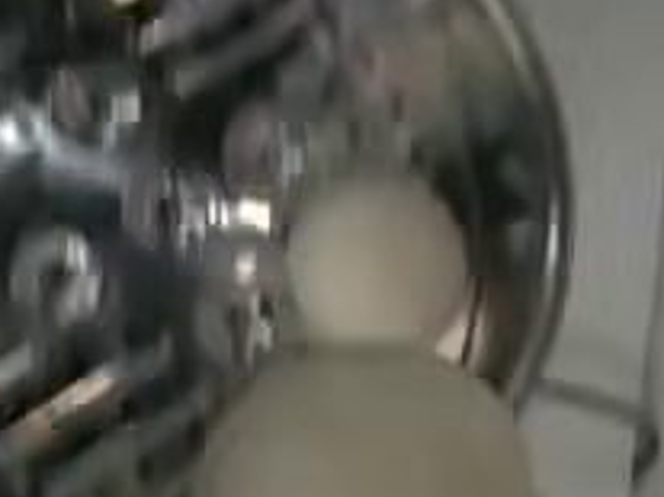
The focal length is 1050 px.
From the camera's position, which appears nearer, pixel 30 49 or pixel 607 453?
pixel 30 49

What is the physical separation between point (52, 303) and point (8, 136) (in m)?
0.070

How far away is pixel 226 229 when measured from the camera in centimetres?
44.0

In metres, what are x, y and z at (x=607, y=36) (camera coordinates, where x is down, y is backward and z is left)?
(-0.141, -0.714, -0.184)

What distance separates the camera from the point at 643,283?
0.674m

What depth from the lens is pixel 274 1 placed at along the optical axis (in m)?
0.470

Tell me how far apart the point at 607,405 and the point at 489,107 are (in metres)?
0.279

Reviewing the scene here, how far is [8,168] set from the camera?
416 mm

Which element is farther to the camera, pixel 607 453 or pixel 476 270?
pixel 607 453

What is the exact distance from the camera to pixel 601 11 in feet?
2.351

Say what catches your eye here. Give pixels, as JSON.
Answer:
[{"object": "held baozi", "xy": [357, 482]}]

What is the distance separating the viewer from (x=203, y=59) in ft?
1.492

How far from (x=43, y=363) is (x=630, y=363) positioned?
1.284ft

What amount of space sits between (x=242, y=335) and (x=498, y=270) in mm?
108

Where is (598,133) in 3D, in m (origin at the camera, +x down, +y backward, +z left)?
(-0.074, -0.691, -0.173)

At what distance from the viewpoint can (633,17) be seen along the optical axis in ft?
2.378

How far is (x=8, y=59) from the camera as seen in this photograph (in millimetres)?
428
